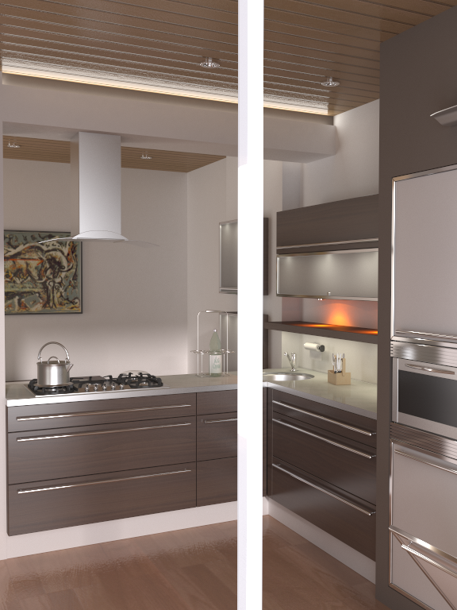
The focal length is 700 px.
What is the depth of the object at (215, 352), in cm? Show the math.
Opposite edges: (215, 329), (216, 376)
Real size ~ 32.1 cm
Size in the image = sqrt((216 - 215)**2 + (376 - 329)**2) = 47 px
Depth = focal length * real size / size in the image = 700 * 32.1 / 47 = 478.1 cm
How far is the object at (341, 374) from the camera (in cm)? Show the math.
Opposite edges: (342, 353), (342, 385)
Real size ~ 20.2 cm
Size in the image = 385 - 353 = 32 px
Depth = focal length * real size / size in the image = 700 * 20.2 / 32 = 441.9 cm
